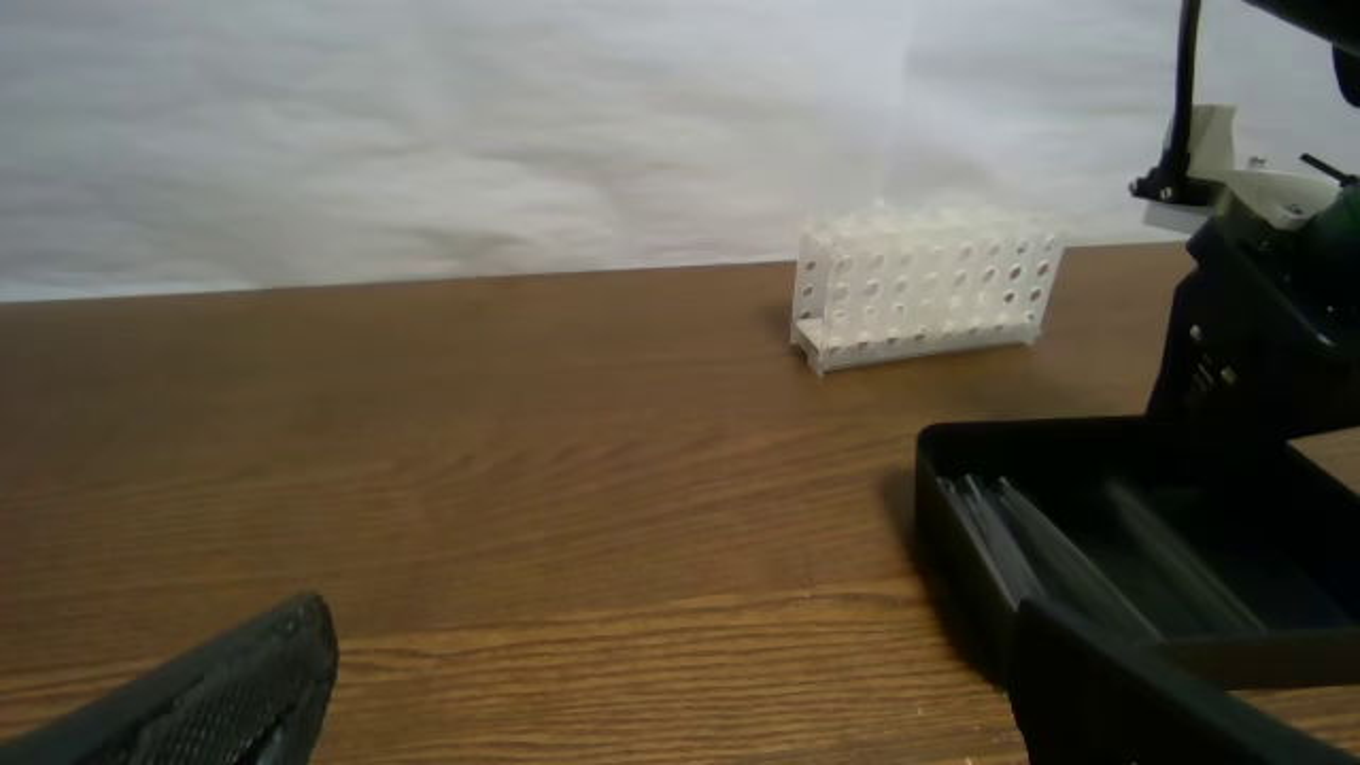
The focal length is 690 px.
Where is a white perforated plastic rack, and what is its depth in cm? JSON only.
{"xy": [923, 283], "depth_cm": 46.3}
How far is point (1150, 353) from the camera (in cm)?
50.0
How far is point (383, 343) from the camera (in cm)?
51.9
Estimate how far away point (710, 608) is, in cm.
30.8
